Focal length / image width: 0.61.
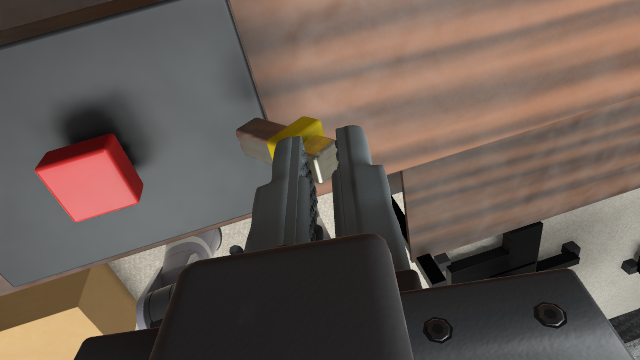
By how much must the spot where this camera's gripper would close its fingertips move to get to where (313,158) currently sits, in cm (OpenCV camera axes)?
(-0.5, -0.1, -0.2)

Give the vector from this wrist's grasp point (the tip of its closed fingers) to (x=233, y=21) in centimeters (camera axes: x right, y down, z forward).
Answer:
(-4.4, -6.8, 3.1)

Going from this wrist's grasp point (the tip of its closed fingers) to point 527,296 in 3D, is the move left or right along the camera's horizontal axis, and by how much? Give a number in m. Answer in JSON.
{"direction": "right", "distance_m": 0.033}

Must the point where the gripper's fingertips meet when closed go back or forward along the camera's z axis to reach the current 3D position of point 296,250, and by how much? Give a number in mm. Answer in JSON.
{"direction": "back", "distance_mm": 102}

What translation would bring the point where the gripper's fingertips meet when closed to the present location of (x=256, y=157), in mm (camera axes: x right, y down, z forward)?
(-33, -3, 31)

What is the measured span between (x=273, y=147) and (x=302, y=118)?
0.021 m

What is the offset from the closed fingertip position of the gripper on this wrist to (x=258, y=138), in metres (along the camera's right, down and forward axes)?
(-0.030, -0.011, 0.020)

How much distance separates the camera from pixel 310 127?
0.547 feet

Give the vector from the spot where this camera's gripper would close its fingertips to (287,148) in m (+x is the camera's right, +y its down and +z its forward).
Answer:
(-0.014, -0.004, -0.015)

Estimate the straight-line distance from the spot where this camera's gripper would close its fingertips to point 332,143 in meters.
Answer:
0.009

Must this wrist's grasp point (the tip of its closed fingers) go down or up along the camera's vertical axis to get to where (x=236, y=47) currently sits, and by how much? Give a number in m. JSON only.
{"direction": "up", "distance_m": 0.058}

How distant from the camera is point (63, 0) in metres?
0.236

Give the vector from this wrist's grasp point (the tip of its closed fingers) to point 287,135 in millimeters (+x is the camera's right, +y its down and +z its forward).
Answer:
(-16, -11, 6)

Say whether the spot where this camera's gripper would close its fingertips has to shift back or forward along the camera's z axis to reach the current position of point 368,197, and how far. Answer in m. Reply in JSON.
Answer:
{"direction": "back", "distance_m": 0.047}

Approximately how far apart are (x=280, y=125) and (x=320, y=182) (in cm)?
3.8

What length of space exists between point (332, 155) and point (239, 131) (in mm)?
52

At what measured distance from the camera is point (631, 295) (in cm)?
212.8

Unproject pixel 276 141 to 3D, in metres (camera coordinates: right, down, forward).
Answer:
(-0.018, -0.016, 0.162)

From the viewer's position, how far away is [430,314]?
68mm

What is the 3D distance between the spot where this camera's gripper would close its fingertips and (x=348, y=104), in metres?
0.166
